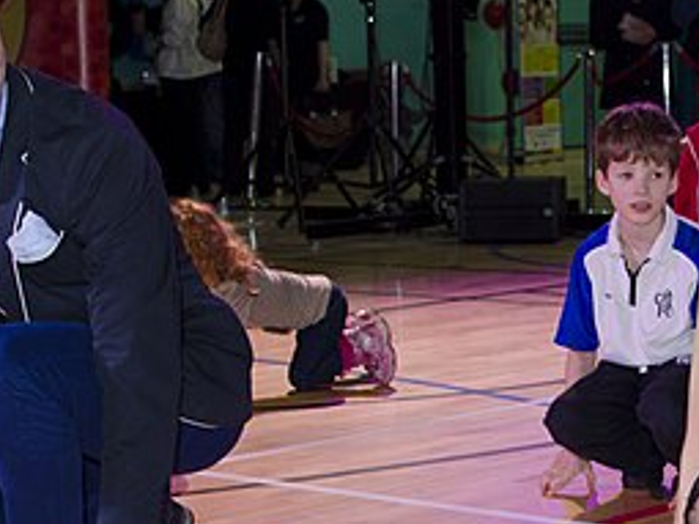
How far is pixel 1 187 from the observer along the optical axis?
334cm

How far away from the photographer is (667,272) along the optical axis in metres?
4.93

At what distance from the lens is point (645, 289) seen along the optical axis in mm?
4962

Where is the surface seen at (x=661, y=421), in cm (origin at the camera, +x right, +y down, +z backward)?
(63, 32, -475)

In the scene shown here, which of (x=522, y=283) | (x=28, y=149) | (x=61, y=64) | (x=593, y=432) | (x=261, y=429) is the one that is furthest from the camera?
(x=61, y=64)

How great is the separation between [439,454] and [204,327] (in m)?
2.15

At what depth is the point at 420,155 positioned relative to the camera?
1575cm

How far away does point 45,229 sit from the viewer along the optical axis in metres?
3.36

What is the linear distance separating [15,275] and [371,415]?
291 centimetres

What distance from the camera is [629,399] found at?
193 inches

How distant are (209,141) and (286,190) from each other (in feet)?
1.77

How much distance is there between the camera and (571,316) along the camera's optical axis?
5.10 meters

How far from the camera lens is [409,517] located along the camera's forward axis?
4.86 metres

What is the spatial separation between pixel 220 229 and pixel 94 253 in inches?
109

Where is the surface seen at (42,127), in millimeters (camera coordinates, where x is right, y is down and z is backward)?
(-426, -186, -3343)

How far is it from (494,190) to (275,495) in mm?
6118

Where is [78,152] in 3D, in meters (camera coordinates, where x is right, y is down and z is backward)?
(-0.37, -0.15, -3.31)

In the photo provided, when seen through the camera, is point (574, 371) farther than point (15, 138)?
Yes

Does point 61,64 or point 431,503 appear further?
point 61,64

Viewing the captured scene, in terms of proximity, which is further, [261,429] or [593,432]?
[261,429]

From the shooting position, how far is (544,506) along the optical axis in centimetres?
495

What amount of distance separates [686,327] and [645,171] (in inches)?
13.5

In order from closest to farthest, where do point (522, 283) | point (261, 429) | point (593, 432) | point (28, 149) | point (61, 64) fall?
point (28, 149) < point (593, 432) < point (261, 429) < point (522, 283) < point (61, 64)
